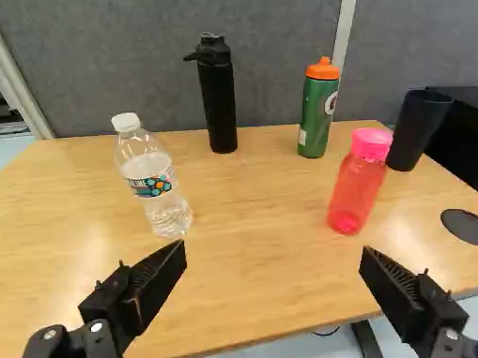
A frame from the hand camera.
- the green bottle located at (316, 122) width, estimated: 7.3 cm
- the black cup located at (417, 128) real-world length: 18.4 cm
